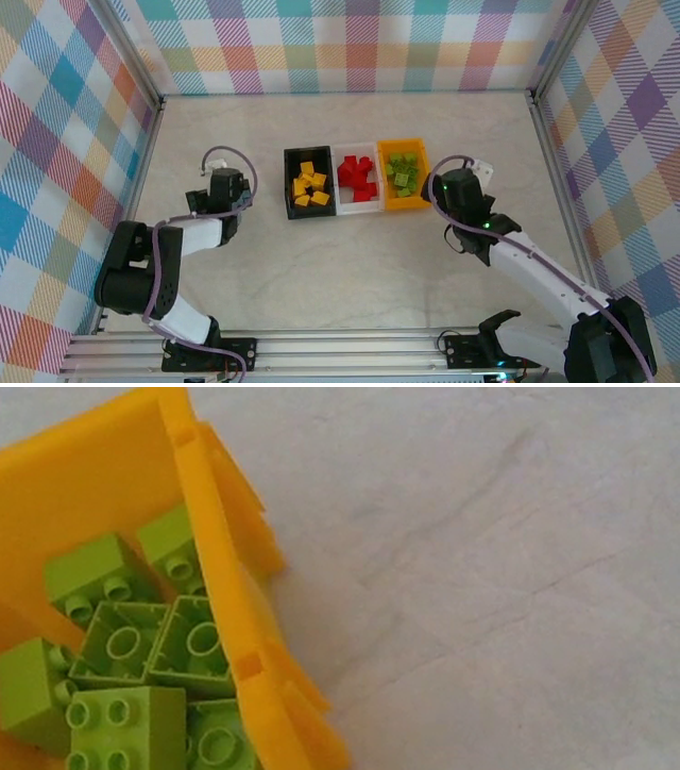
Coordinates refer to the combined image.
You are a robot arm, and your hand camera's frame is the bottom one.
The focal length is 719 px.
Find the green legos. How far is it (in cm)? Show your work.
Position in the image: (139, 707)
Edge pixels: (71, 742), (187, 737)
Span in pixels = sqrt((187 - 71)^2 + (742 - 737)^2) = 116 px
Physical span: about 3.6 cm
Distance from the camera = focal length * physical span / span in pixels = 719 * 3.6 / 116 = 22.3 cm
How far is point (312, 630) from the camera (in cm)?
27.4
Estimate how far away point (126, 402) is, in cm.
24.0
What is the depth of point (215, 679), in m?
0.24
